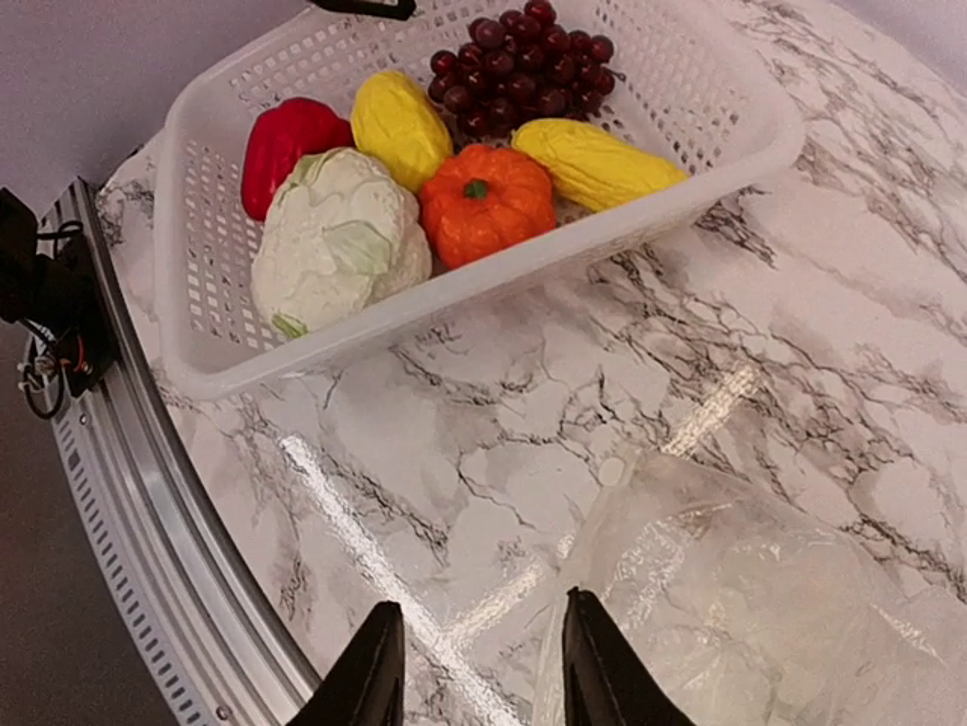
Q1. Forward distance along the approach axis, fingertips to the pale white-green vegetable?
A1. The pale white-green vegetable lies ahead of the gripper tips, along the gripper axis, by 19 centimetres.

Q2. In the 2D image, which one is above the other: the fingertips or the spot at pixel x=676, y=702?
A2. The fingertips appear above the spot at pixel x=676, y=702 in the 2D image.

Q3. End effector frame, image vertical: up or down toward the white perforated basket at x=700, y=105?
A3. In the wrist camera frame, the gripper points at the white perforated basket by going up.

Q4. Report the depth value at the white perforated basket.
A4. The scene depth at the white perforated basket is 26 centimetres.

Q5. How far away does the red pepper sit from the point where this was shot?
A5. From the lens, the red pepper is about 31 centimetres away.

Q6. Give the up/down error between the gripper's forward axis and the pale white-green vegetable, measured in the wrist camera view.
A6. Viewed through the wrist-mounted camera, the pale white-green vegetable is displaced vertically from the gripper's boresight by 3 centimetres up.

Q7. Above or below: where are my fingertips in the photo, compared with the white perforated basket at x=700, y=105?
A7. The fingertips appear below the white perforated basket at x=700, y=105 in the photo.

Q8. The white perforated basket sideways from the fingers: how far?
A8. The off-center distance of the white perforated basket from the gripper centerline is 14 centimetres right.

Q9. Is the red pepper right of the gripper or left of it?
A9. Aligning the TCP with the red pepper requires a shift to the left.

